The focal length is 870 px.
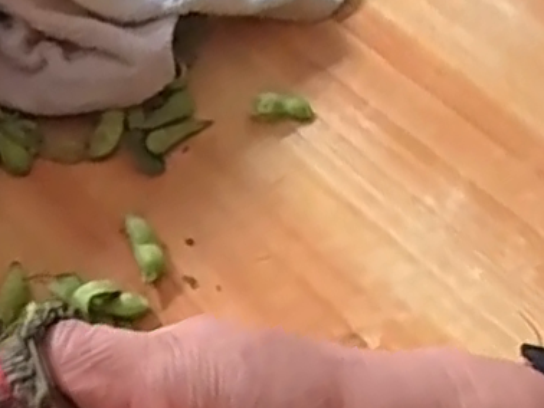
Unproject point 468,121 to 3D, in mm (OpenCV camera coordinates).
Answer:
(109, -46, 490)

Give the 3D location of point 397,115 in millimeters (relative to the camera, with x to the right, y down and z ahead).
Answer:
(70, -49, 486)

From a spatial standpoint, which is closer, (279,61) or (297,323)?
(297,323)

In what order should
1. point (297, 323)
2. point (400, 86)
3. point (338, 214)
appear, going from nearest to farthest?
point (297, 323)
point (338, 214)
point (400, 86)

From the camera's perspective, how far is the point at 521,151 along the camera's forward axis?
478 mm

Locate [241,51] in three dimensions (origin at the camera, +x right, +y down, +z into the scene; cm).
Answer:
(-1.8, -9.0, 51.0)

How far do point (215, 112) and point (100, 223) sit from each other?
96mm

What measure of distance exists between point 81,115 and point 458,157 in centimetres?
20.1

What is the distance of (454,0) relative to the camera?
0.555m

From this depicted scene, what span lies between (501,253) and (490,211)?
0.026 metres

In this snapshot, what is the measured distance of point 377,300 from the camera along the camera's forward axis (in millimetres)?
409

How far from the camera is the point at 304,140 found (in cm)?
46.5

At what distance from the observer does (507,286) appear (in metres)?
0.420

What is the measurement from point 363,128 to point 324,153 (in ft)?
0.096

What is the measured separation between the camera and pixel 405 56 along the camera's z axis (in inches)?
20.38

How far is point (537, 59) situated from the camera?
53.0 cm

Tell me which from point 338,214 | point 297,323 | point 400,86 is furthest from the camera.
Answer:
point 400,86

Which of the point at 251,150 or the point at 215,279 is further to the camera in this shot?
the point at 251,150

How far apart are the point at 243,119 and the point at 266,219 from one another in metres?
0.065

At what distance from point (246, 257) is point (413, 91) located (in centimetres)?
15.2

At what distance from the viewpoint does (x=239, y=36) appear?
20.38 inches

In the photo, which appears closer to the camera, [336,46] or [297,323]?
[297,323]

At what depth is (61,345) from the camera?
0.226 metres
